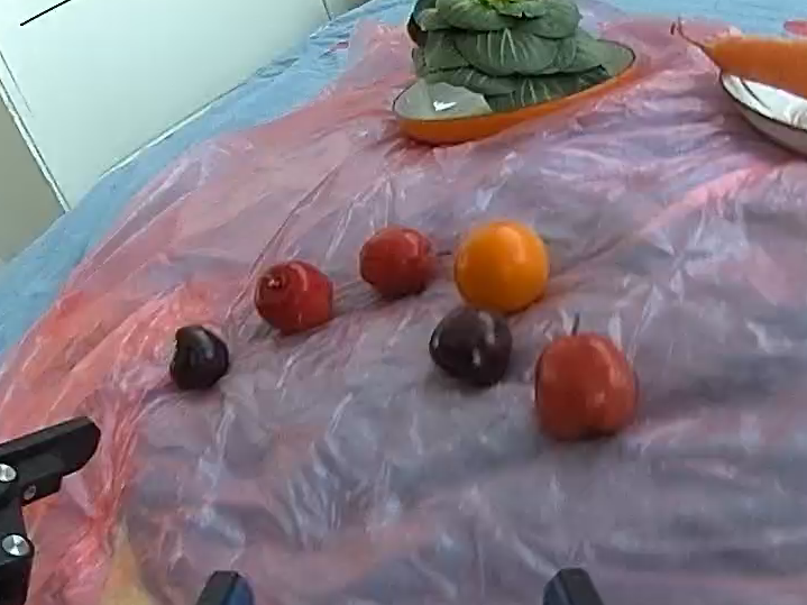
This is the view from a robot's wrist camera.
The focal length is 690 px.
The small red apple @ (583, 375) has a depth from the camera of 20.5 cm.
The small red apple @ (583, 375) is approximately 3.2 cm in width.
